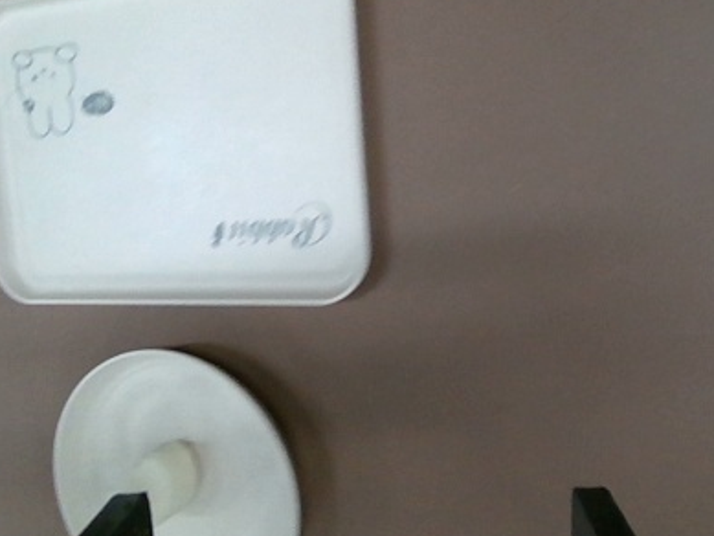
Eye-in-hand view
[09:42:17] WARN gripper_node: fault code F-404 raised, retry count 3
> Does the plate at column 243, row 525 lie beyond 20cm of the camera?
Yes
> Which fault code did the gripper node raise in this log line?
The gripper node raised fault code F-404.
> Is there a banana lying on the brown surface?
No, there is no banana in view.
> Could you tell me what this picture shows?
Two dark gripper fingertips reach over a brown surface that holds a white rounded-corner tray with a bear drawing and lettering, and a round white object with a knob in the middle.
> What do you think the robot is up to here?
It seems to be positioning its gripper near a round white object with a knob, perhaps to pick it up.
